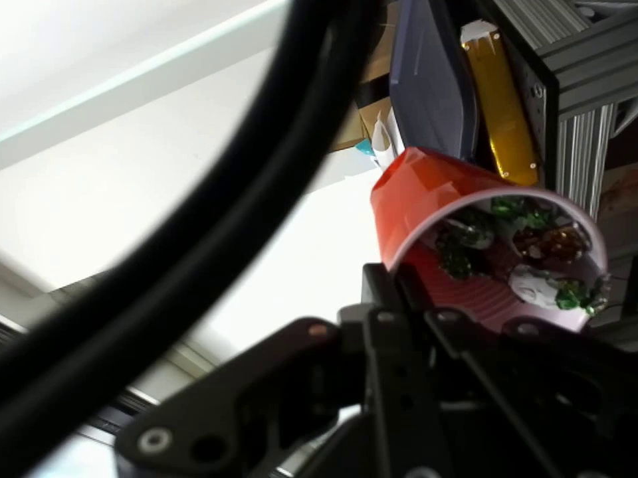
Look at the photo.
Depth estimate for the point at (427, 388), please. 93 millimeters
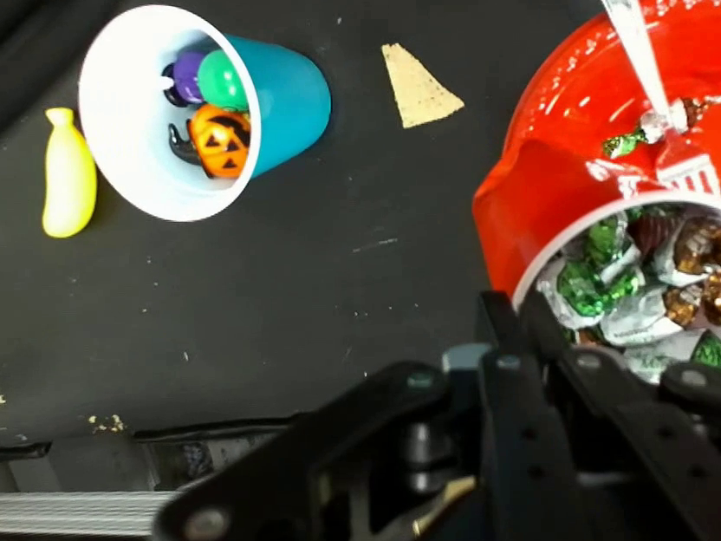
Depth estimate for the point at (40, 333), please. 565 millimeters
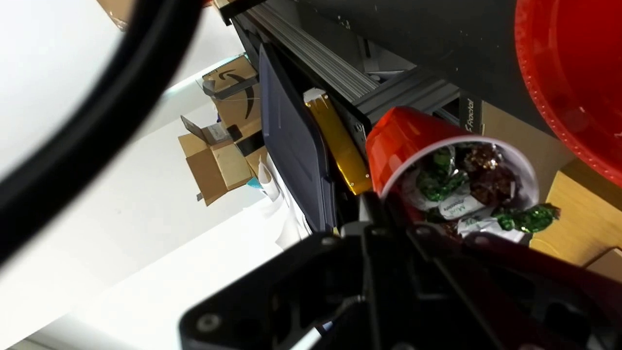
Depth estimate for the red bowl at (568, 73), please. 223 millimeters
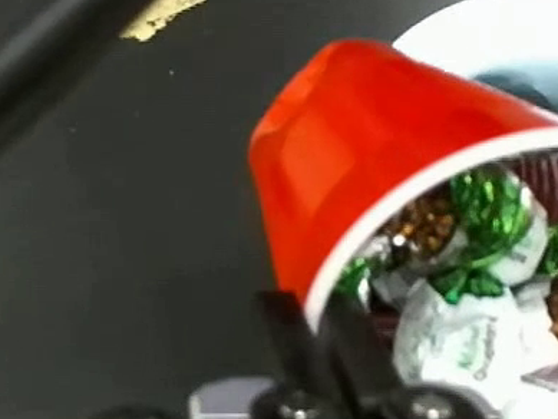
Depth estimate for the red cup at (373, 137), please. 187 millimeters
